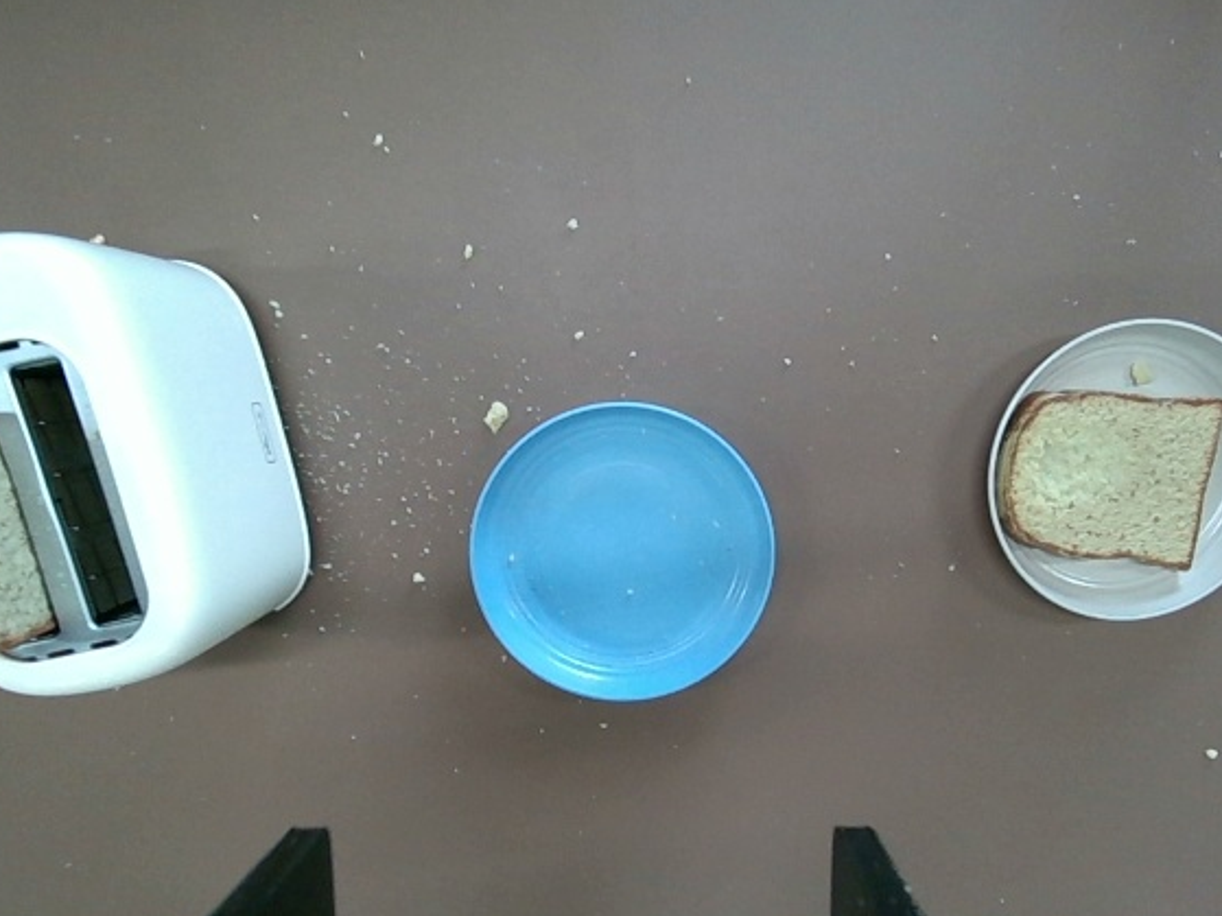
check: width of the bread at (1105, 471) < 300 mm? Answer: yes
What's the blue plate at (624, 521)'s width in millimeters? Leave out the unit. Answer: 196
In terms of depth, which comes first from the camera: the toaster at (114, 368) or the blue plate at (624, 521)? Answer: toaster
depth from camera for the bread at (1105, 471)
Give it in millimeters. Leave out the unit. Answer: 544
